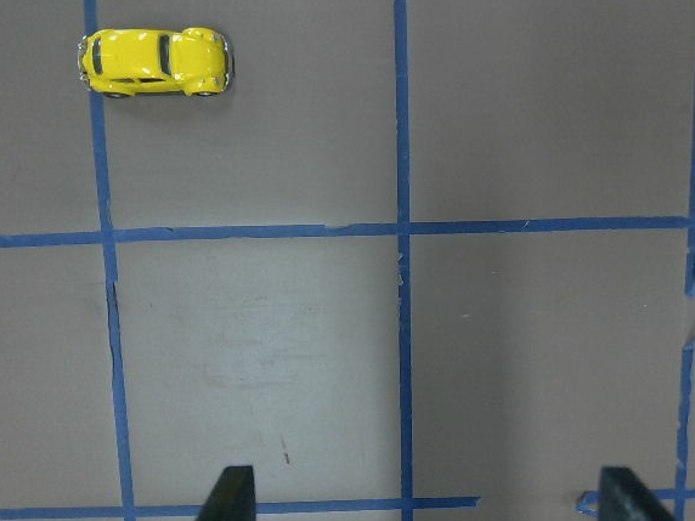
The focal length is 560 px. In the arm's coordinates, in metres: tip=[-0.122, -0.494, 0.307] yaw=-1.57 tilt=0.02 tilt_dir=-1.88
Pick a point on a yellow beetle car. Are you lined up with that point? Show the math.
Yellow beetle car: at (123, 62)
Spot straight below the gripper: (387, 304)
Error right in the image ≈ -0.195 m
Error up in the image ≈ 0.188 m
Image right, in the arm's axes = (cos(yaw), sin(yaw)) = (cos(-1.57), sin(-1.57)) = (0.001, -1.000)
Image up, in the arm's axes = (-sin(yaw), cos(yaw)) = (1.000, 0.001)
Move = error right * image right + error up * image up = -0.195 * (0.001, -1.000) + 0.188 * (1.000, 0.001) = (0.188, 0.195) m
New position = tip + move = (-0.122, -0.494) + (0.188, 0.195) = (0.066, -0.299) m
Distance to move = sqrt(0.188^2 + 0.195^2) = 0.271 m
Lined up (within 0.02 m)? 0.271 >= 0.02, so no
